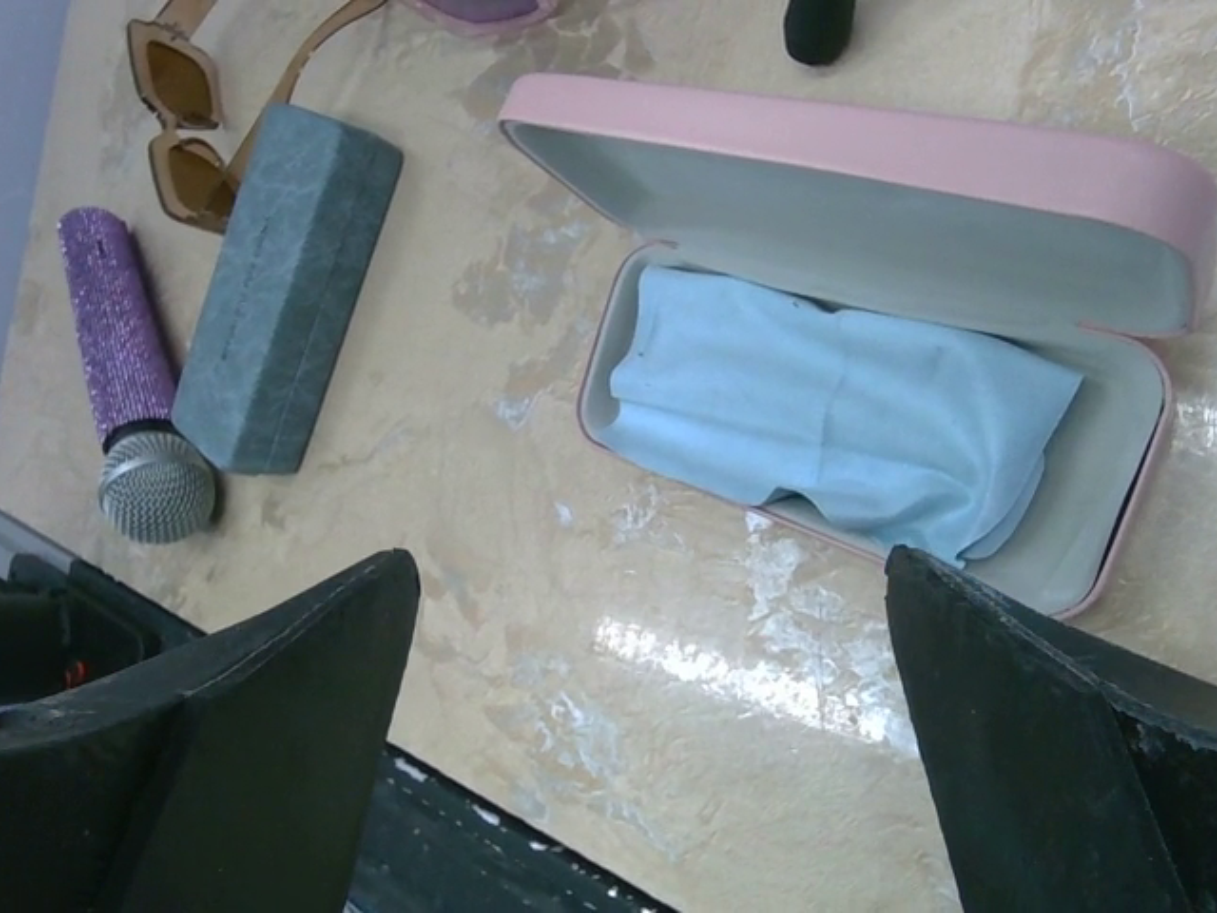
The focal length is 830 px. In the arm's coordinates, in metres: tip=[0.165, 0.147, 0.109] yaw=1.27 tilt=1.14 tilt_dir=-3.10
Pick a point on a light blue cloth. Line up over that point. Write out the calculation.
Light blue cloth: at (875, 413)
Going straight down, the gripper lands at: (857, 625)
Gap right in the picture ≈ 0.013 m
Gap up in the picture ≈ 0.055 m
Picture right, in the arm's axes = (cos(yaw), sin(yaw)) = (cos(1.27), sin(1.27)) = (0.296, 0.955)
Picture up, in the arm's axes = (-sin(yaw), cos(yaw)) = (-0.955, 0.296)
Move = gap right × picture right + gap up × picture up = 0.013 × (0.296, 0.955) + 0.055 × (-0.955, 0.296) = (-0.049, 0.029) m
Goal = tip + move = (0.165, 0.147) + (-0.049, 0.029) = (0.116, 0.176) m
Distance to move = √((-0.049)² + 0.029²) = 0.057 m
Lined up before the move (within 0.02 m)? 0.057 ≥ 0.02, so no
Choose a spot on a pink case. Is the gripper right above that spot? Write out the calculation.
Pink case: at (1020, 233)
Going straight down, the gripper lands at: (857, 625)
Gap right in the picture ≈ 0.064 m
Gap up in the picture ≈ 0.066 m
Picture right, in the arm's axes = (cos(yaw), sin(yaw)) = (cos(1.27), sin(1.27)) = (0.296, 0.955)
Picture up, in the arm's axes = (-sin(yaw), cos(yaw)) = (-0.955, 0.296)
Move = gap right × picture right + gap up × picture up = 0.064 × (0.296, 0.955) + 0.066 × (-0.955, 0.296) = (-0.044, 0.081) m
Goal = tip + move = (0.165, 0.147) + (-0.044, 0.081) = (0.121, 0.228) m
Distance to move = √((-0.044)² + 0.081²) = 0.092 m
Lined up (within 0.02 m)? 0.092 ≥ 0.02, so no
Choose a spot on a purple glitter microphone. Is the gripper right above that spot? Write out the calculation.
Purple glitter microphone: at (158, 485)
Going straight down, the gripper lands at: (857, 625)
Gap right in the picture ≈ -0.325 m
Gap up in the picture ≈ 0.070 m
Picture right, in the arm's axes = (cos(yaw), sin(yaw)) = (cos(1.27), sin(1.27)) = (0.296, 0.955)
Picture up, in the arm's axes = (-sin(yaw), cos(yaw)) = (-0.955, 0.296)
Move = gap right × picture right + gap up × picture up = -0.325 × (0.296, 0.955) + 0.070 × (-0.955, 0.296) = (-0.163, -0.290) m
Goal = tip + move = (0.165, 0.147) + (-0.163, -0.290) = (0.002, -0.143) m
Distance to move = √((-0.163)² + (-0.290)²) = 0.333 m
Lined up (within 0.02 m)? 0.333 ≥ 0.02, so no
